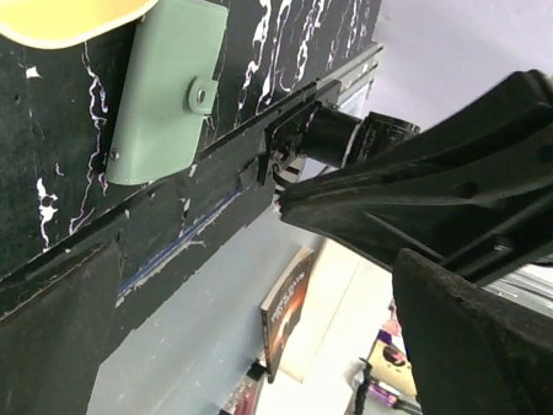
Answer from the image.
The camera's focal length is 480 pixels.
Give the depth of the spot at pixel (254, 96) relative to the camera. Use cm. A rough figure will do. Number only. 41
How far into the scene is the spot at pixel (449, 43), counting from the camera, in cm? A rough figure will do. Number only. 72
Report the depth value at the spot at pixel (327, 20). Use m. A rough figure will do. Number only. 0.50
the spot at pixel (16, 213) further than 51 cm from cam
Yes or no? no
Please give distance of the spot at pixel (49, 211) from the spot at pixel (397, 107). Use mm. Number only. 664
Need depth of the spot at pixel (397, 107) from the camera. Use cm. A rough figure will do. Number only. 80
